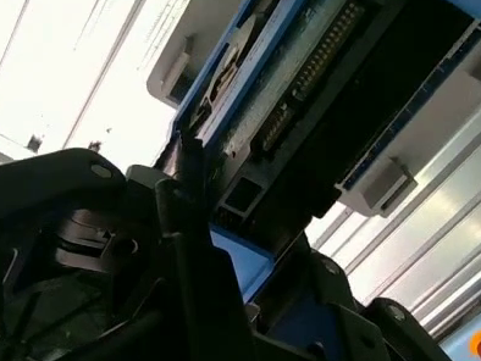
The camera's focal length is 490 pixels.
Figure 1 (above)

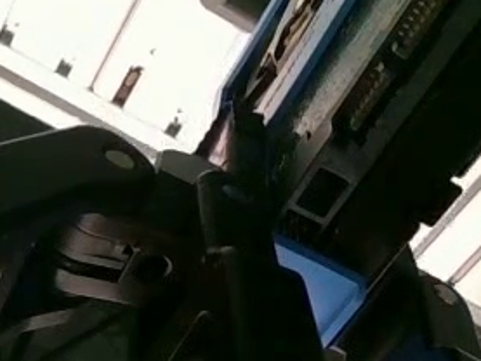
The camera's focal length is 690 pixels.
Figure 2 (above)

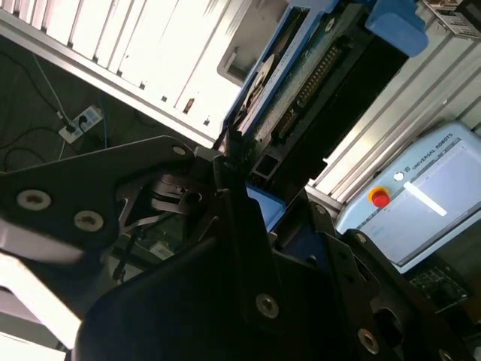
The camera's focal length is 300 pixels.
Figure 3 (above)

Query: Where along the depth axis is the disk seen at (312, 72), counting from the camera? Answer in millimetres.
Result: 111 millimetres
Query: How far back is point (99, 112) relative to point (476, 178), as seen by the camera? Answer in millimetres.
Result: 839 millimetres
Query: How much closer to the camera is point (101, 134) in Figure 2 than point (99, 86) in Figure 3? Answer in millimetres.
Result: 373 millimetres
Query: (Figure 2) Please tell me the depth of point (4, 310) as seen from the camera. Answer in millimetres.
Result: 97 millimetres
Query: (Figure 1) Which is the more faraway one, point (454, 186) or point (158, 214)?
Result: point (454, 186)
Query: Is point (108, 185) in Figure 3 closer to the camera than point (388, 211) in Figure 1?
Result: yes
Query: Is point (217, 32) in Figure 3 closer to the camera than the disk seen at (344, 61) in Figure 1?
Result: no
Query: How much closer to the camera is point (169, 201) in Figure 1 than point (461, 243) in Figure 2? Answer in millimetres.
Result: 394 millimetres
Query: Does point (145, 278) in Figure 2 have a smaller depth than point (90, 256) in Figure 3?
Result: no
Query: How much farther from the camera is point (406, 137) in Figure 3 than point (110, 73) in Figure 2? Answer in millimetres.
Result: 72 millimetres
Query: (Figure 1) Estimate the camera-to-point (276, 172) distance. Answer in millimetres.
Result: 122 millimetres
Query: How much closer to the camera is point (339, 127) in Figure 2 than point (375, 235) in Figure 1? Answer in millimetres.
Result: 296 millimetres
